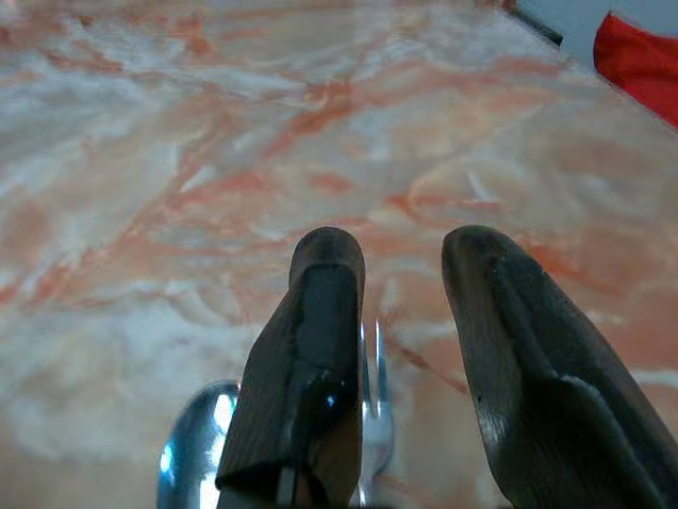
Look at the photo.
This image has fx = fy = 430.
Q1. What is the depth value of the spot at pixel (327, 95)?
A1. It's 36.5 centimetres away.

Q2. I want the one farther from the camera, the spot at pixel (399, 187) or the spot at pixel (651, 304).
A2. The spot at pixel (399, 187).

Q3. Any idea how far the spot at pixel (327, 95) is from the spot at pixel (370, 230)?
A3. Around 17.7 centimetres.

